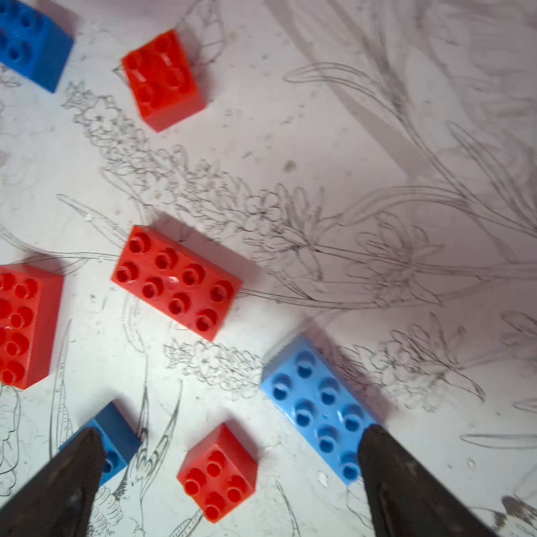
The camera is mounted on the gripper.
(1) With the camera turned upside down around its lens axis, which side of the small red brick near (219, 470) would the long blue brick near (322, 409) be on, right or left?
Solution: left
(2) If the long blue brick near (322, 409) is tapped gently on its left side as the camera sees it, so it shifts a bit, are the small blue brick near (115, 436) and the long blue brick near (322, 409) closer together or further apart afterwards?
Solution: further apart
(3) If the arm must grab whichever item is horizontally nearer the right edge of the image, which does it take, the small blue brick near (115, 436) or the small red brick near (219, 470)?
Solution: the small red brick
